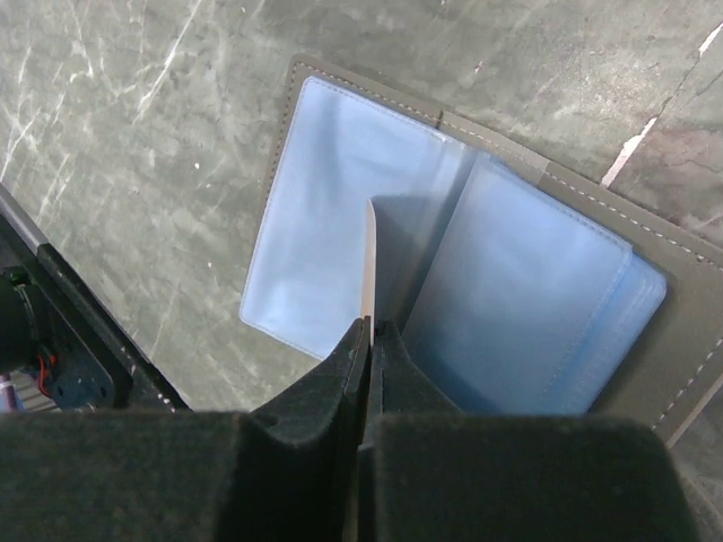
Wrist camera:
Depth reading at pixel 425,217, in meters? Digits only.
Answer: 0.152
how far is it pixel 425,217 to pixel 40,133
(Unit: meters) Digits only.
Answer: 0.268
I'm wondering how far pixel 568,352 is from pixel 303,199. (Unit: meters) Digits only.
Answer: 0.098
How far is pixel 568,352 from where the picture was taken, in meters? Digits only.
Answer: 0.126
